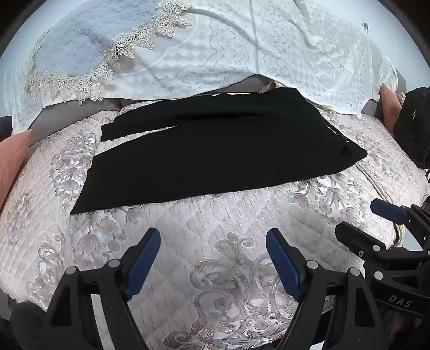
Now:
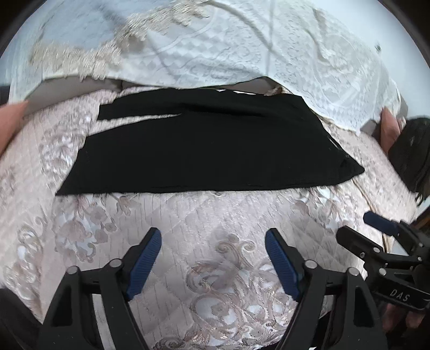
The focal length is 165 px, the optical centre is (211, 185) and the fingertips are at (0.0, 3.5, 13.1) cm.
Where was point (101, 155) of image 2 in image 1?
[108, 173]
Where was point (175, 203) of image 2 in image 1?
[177, 210]
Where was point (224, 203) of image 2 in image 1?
[222, 205]
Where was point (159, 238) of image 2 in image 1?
[158, 238]
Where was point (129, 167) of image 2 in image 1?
[134, 181]
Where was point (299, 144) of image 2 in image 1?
[295, 136]
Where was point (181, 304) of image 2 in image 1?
[186, 300]
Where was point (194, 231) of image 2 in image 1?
[196, 233]
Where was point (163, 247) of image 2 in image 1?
[168, 249]
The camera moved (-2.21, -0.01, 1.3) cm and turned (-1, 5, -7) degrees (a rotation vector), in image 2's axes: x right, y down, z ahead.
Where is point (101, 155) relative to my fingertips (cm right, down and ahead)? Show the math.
Same point in image 1: (108, 173)
Lens distortion: too large to triangulate
Depth by eye ≈ 21.9 cm
Right of the camera ≈ -17.7 cm
Down from the camera ≈ -4.7 cm
From the fingertips = (right, down, depth) − fingertips = (-17.7, -4.7, 21.9) − (0.0, 3.5, 13.1) = (-17.7, -8.2, 8.8) cm
Between the fingers? no
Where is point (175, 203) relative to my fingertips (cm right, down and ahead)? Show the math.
Same point in image 1: (177, 210)
Lens distortion: small
With the camera's turn undone = (177, 210) rotated by (1, -5, 7) degrees = (159, 202)
Shift in x = 159 − 175 = -16 px
Pixels from centre = 159 − 211 = -52 px
Depth = (focal length × move right − pixels from centre × move ahead) / shift = (165 × (-2.21) − (-52) × 1.3) / (-16) = (-364.65 − (-67.6)) / (-16) = -297.05 / (-16) = 18.6 cm
Right of the camera ≈ -4.1 cm
Down from the camera ≈ 2.2 cm
From the fingertips = (right, down, depth) − fingertips = (-4.1, 2.2, 18.6) − (0.0, 3.5, 13.1) = (-4.1, -1.3, 5.5) cm
Between the fingers? no
